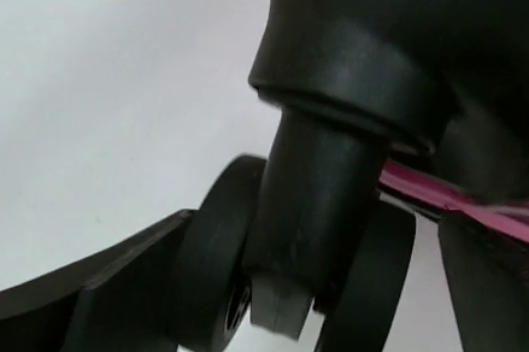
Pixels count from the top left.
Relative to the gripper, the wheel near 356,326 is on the right.
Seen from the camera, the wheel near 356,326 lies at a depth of 11 centimetres.
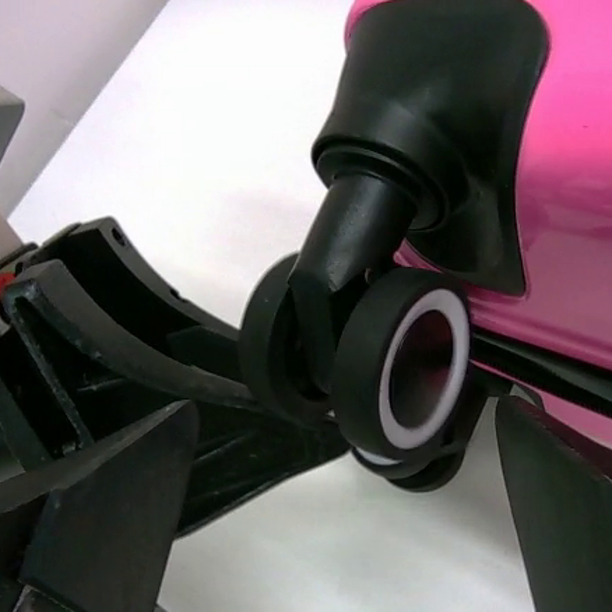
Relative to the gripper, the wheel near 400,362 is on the right.
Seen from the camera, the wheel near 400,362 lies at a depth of 16 centimetres.
